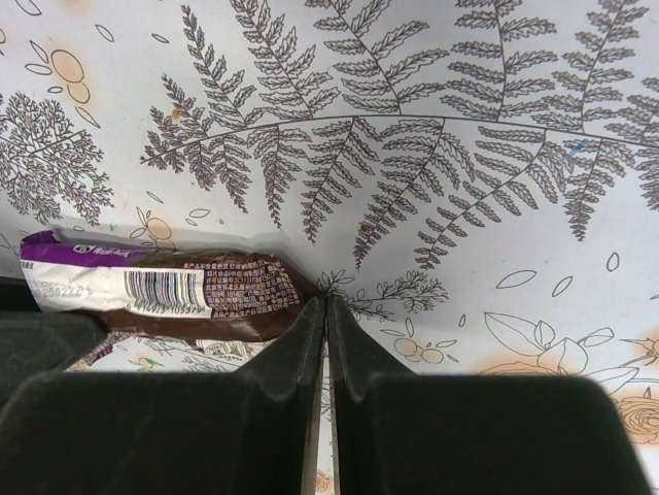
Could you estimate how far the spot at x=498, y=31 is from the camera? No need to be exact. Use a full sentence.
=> The spot at x=498, y=31 sits 4 inches from the camera.
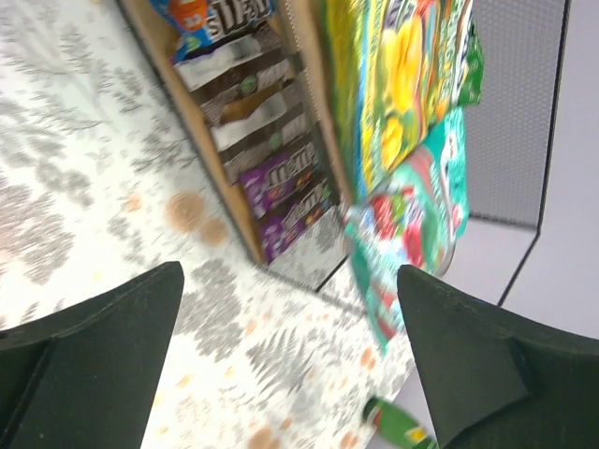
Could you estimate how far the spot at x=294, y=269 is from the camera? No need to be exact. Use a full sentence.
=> The spot at x=294, y=269 sits 19 inches from the camera.
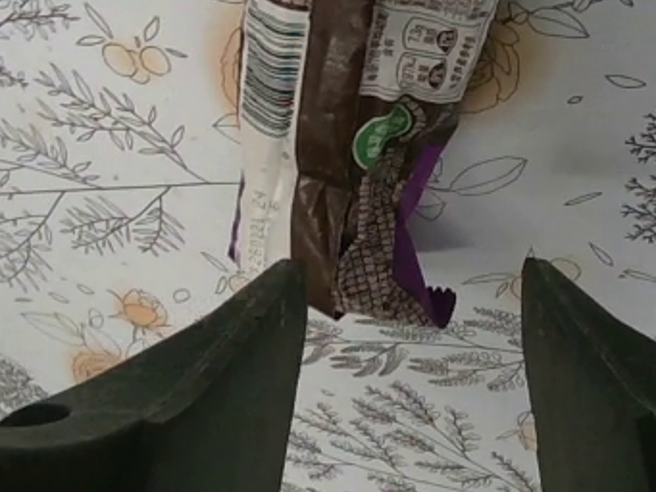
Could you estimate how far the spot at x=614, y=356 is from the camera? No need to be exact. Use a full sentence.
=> The spot at x=614, y=356 sits 4 inches from the camera.
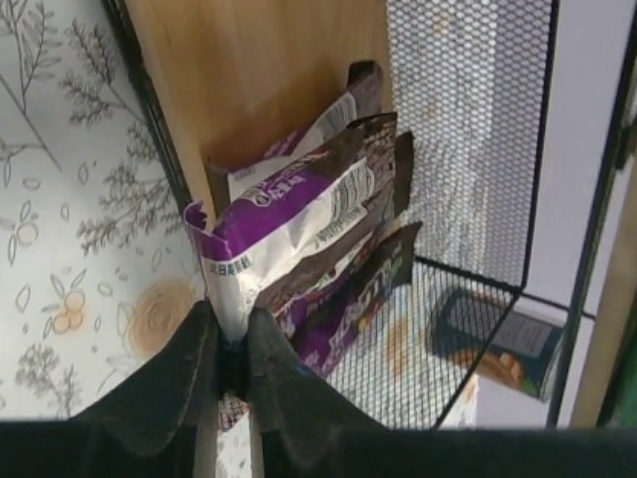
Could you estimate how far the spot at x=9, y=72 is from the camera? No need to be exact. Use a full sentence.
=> The spot at x=9, y=72 sits 7 inches from the camera.
